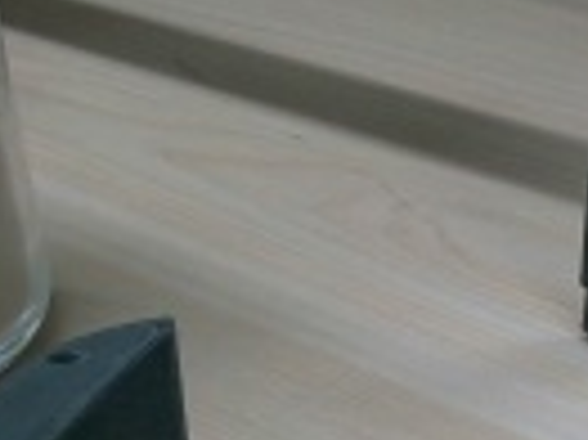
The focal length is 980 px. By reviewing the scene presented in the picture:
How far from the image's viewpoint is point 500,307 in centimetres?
30.8

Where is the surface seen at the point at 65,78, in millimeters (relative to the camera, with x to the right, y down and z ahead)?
(-99, -63, 486)

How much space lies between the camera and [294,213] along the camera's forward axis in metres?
0.367

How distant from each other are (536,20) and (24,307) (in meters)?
0.391

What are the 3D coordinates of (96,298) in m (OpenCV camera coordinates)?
(-0.058, 0.025, 0.323)

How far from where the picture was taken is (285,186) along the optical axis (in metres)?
0.386

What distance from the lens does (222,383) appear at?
280 millimetres

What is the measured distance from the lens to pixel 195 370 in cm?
28.6

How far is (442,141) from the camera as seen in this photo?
16.59 inches

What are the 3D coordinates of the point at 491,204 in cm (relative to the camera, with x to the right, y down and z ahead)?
(7.6, -0.6, 37.1)

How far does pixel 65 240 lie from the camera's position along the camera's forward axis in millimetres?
356

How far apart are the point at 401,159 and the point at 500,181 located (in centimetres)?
4.3

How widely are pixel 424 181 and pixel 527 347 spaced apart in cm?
11.7

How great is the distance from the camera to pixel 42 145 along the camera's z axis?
42.2 centimetres

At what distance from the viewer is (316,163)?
0.405 metres

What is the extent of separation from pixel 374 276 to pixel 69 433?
0.832 feet
